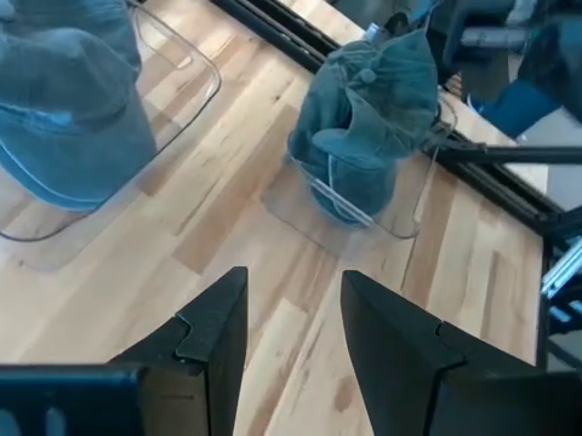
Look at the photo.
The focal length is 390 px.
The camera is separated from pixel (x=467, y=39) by 34cm.
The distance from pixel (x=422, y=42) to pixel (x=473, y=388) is 45cm.
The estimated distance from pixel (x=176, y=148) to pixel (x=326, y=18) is 41cm.
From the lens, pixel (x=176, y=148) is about 46cm away.
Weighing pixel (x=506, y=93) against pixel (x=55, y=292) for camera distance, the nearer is pixel (x=55, y=292).
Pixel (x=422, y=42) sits 44cm from the camera.
